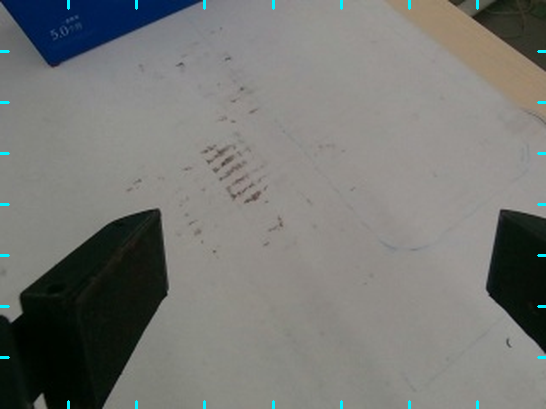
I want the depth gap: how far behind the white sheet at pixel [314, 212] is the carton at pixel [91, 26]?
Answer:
By about 0.084 m.
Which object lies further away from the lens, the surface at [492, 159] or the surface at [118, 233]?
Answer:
The surface at [492, 159], I'd say.
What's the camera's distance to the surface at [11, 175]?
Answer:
0.346 m.
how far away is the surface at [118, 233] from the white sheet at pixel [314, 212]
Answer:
Close to 0.240 m.
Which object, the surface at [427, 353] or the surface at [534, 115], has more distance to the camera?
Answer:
The surface at [534, 115] is further.
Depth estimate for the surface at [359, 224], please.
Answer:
It's 0.304 m away.
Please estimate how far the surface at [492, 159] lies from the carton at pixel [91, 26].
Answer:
Straight line: 0.422 m.
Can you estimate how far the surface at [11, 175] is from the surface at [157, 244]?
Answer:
0.332 m or so.
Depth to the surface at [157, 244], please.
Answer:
The surface at [157, 244] sits about 0.091 m away.
